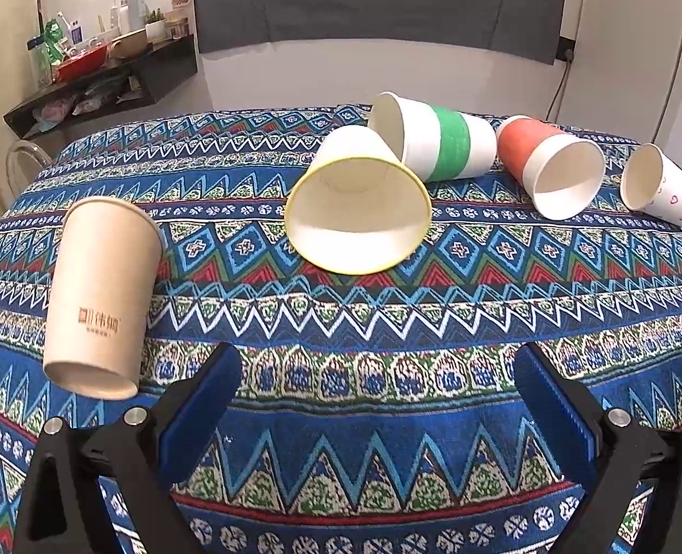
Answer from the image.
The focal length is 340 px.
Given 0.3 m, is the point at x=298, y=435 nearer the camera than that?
Yep.
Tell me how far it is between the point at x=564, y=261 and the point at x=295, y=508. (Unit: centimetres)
They're about 22.3 cm apart.
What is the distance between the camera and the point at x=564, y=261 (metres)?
About 0.201 m from the camera.
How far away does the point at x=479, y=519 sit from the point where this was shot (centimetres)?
The depth is 10.4 cm.
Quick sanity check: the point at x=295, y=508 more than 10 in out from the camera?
Nope.
